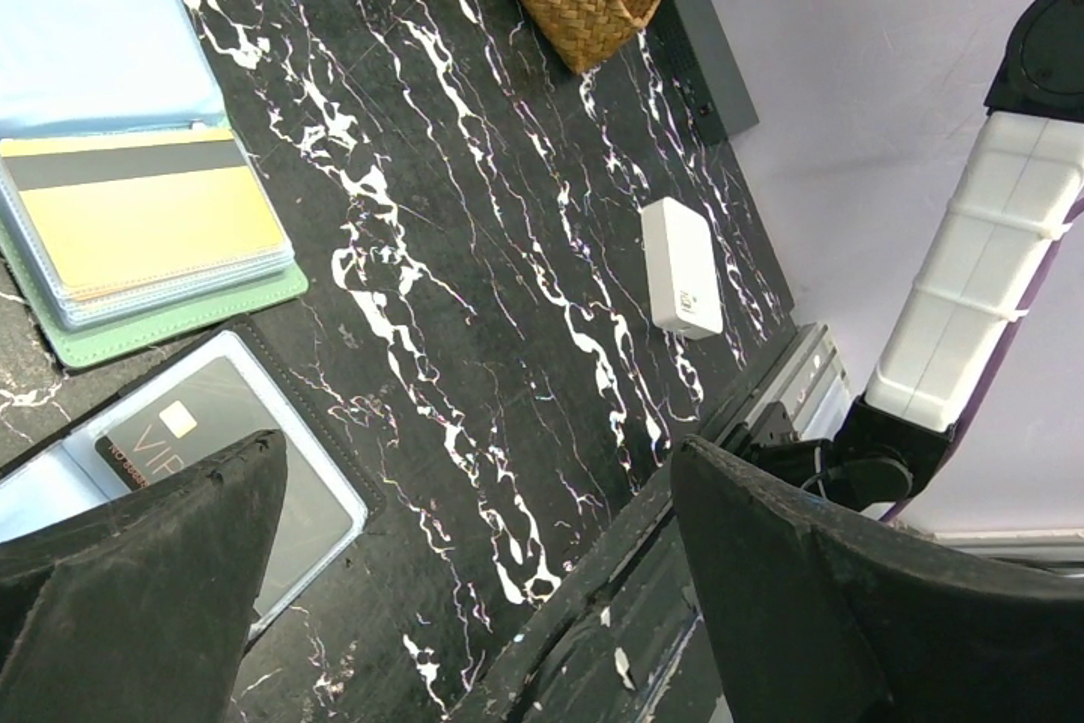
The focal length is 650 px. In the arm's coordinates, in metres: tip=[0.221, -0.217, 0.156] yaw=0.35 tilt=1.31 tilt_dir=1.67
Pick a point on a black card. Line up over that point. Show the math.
Black card: pixel (208, 410)
Going straight down, the gripper lands at: (220, 502)
Offset right in the image ≈ -0.016 m
Offset up in the image ≈ 0.030 m
Image right, in the arm's axes = (cos(yaw), sin(yaw)) = (cos(0.35), sin(0.35)) = (0.939, 0.343)
Image up, in the arm's axes = (-sin(yaw), cos(yaw)) = (-0.343, 0.939)
Move = offset right * image right + offset up * image up = -0.016 * (0.939, 0.343) + 0.030 * (-0.343, 0.939) = (-0.025, 0.023) m
New position = tip + move = (0.221, -0.217) + (-0.025, 0.023) = (0.196, -0.194) m
Length of the move = sqrt((-0.025)^2 + 0.023^2) = 0.034 m
Lined up to begin with (within 0.02 m)? 0.034 >= 0.02, so no
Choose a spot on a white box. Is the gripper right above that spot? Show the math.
White box: pixel (687, 309)
Going straight down, the gripper lands at: (220, 502)
Offset right in the image ≈ 0.323 m
Offset up in the image ≈ 0.171 m
Image right, in the arm's axes = (cos(yaw), sin(yaw)) = (cos(0.35), sin(0.35)) = (0.939, 0.343)
Image up, in the arm's axes = (-sin(yaw), cos(yaw)) = (-0.343, 0.939)
Move = offset right * image right + offset up * image up = 0.323 * (0.939, 0.343) + 0.171 * (-0.343, 0.939) = (0.245, 0.271) m
New position = tip + move = (0.221, -0.217) + (0.245, 0.271) = (0.466, 0.054) m
Length of the move = sqrt(0.245^2 + 0.271^2) = 0.365 m
Lined up (within 0.02 m)? 0.365 >= 0.02, so no
